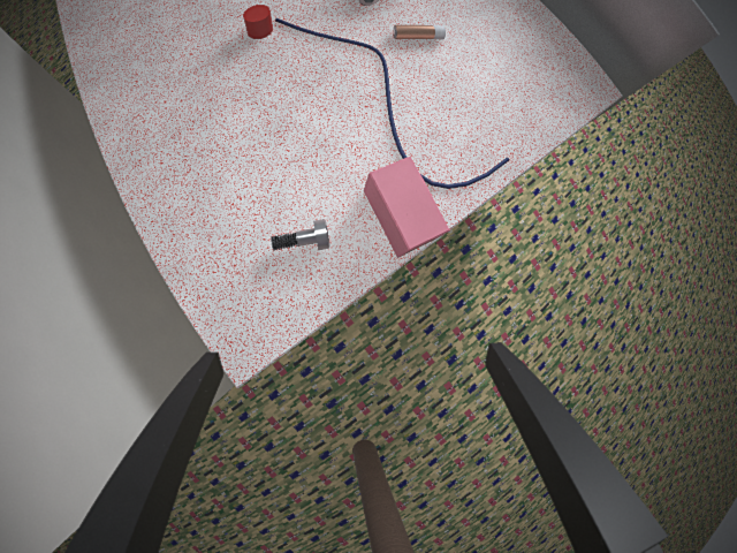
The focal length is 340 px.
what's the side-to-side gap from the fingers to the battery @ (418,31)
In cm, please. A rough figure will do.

Close to 9 cm right.

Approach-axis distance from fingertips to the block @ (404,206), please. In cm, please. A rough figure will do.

The block @ (404,206) is 20 cm ahead.

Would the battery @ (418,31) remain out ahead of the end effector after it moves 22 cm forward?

Yes.

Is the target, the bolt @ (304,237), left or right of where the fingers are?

Left, that's it.

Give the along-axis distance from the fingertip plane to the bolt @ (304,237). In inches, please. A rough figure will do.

Still 9 in.

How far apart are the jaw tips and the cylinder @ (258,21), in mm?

427 mm in a straight line.

